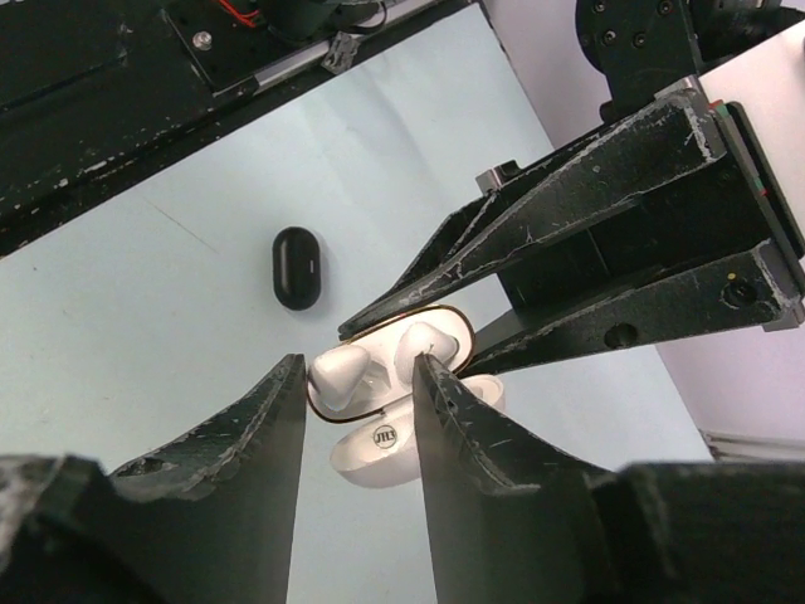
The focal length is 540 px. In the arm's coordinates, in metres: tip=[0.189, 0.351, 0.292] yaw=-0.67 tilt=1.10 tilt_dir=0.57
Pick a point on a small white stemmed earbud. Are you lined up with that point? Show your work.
Small white stemmed earbud: at (421, 340)
Going straight down, the gripper lands at: (148, 366)
Gap right in the picture ≈ 0.015 m
Gap up in the picture ≈ 0.007 m
Picture right, in the arm's axes = (cos(yaw), sin(yaw)) = (cos(-0.67), sin(-0.67)) = (0.784, -0.621)
Picture up, in the arm's axes = (-sin(yaw), cos(yaw)) = (0.621, 0.784)
Move = gap right * picture right + gap up * picture up = 0.015 * (0.784, -0.621) + 0.007 * (0.621, 0.784) = (0.016, -0.004) m
Goal = tip + move = (0.189, 0.351) + (0.016, -0.004) = (0.205, 0.347) m
Length of the move = sqrt(0.016^2 + (-0.004)^2) = 0.016 m
Lined up (within 0.02 m)? 0.016 < 0.02, so yes
